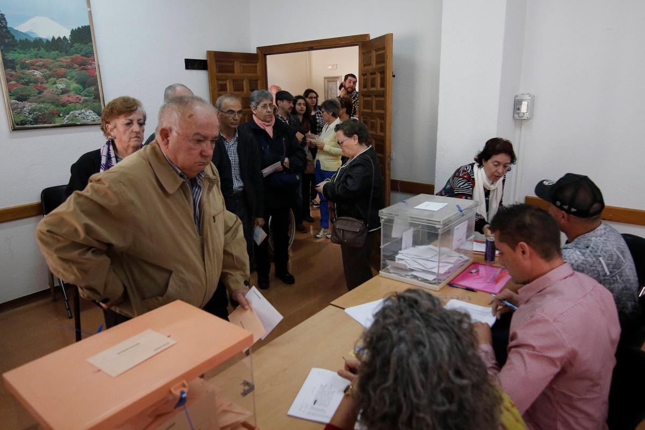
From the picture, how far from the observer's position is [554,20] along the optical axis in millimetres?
3316

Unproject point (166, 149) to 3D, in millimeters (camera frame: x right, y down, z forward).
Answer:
(-542, -227, 1450)

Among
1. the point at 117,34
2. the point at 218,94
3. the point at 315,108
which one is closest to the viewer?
the point at 117,34

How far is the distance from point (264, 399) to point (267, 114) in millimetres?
2583

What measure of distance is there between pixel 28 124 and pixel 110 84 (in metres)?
0.87

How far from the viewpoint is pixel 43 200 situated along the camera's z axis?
3.58 meters

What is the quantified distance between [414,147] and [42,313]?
12.5 feet

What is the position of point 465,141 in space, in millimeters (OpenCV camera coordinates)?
(1189, -611, 3480)

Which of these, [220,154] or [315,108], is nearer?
[220,154]

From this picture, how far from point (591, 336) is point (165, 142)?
146cm

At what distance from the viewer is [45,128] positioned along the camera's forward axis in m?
3.63

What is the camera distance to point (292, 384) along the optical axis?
1374mm

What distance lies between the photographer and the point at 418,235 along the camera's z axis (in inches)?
88.9

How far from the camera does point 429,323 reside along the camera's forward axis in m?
0.80

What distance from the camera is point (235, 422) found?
3.40 feet

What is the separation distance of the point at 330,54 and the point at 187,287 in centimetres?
788

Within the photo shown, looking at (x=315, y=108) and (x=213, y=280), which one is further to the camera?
(x=315, y=108)

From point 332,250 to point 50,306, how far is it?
276 cm

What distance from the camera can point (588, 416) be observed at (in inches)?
47.7

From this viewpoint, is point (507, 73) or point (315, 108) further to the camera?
point (315, 108)

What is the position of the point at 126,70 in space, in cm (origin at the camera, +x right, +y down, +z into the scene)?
(-198, -146, 421)

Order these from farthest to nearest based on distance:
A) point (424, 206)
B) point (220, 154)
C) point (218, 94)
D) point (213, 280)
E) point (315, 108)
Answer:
point (315, 108) > point (218, 94) > point (220, 154) > point (424, 206) > point (213, 280)

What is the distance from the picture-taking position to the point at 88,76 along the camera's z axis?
12.7 feet
